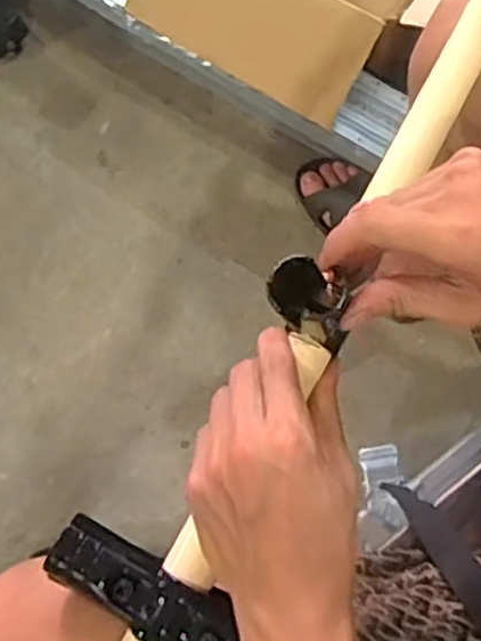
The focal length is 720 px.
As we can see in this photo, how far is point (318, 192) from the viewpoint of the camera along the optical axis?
3.061ft

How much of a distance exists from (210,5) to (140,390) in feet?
1.56

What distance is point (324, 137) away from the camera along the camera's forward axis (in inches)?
32.50

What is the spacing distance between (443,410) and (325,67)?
0.43 meters

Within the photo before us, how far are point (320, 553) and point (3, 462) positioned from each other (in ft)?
2.22

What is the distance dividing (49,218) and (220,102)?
11.02 inches

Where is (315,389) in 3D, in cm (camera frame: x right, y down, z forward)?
(4.2, 3.6, 40.1)

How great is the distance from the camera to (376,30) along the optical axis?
2.458 feet

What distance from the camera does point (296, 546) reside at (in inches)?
13.52

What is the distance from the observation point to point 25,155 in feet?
3.25

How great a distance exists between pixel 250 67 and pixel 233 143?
17.8 centimetres

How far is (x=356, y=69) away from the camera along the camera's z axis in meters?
0.77

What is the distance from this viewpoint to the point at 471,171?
12.88 inches

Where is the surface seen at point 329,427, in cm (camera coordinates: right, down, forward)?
(4.8, 5.4, 38.9)

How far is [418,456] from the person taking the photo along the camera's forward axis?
0.89m

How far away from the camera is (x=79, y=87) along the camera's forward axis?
100.4cm

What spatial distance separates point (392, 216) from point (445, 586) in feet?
0.86

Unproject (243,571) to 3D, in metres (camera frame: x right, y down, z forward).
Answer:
(0.003, 0.114, 0.357)
